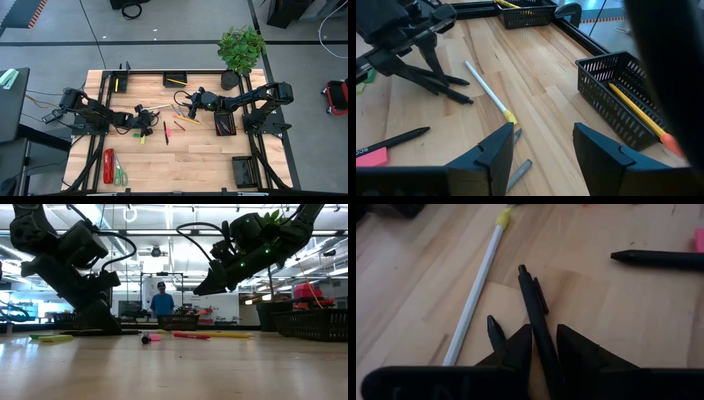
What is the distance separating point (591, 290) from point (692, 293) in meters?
0.057

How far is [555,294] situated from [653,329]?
2.45 inches

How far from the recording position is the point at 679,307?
10.2cm

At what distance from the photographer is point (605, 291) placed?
0.117m

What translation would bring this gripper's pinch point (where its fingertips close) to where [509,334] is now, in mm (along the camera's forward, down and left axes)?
(10, 2, 25)

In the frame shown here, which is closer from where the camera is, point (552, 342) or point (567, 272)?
point (552, 342)

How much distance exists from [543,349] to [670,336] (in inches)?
2.82

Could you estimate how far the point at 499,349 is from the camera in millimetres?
72

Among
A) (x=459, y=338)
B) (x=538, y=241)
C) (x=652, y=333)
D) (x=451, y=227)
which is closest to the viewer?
(x=652, y=333)

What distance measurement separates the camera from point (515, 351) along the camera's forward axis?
70 millimetres

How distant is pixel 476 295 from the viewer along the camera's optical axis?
13.4 cm

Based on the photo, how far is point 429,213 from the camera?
8.08 inches

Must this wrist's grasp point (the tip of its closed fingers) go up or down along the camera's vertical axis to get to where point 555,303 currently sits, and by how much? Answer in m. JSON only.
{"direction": "up", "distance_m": 0.019}

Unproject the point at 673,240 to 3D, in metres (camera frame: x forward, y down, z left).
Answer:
(0.121, -0.044, -0.098)

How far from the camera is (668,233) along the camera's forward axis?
0.406 ft

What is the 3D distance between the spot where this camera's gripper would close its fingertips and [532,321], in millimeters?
12

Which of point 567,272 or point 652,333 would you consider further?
point 567,272

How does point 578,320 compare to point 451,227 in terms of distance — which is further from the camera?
point 451,227

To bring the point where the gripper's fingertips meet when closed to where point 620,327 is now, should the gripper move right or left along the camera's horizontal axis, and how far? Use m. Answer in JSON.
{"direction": "right", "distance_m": 0.044}

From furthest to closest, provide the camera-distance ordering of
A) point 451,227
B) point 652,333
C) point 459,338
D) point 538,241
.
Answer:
point 451,227
point 538,241
point 459,338
point 652,333

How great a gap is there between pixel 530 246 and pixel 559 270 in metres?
0.036

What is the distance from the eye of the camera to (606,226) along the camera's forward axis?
13.9 cm

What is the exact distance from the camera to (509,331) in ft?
0.395

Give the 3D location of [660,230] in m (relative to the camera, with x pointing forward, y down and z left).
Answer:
(0.126, -0.053, -0.094)

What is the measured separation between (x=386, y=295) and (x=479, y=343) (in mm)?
113

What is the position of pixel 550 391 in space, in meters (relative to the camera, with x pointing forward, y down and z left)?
(0.096, 0.048, -0.011)

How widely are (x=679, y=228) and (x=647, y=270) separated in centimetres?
4.2
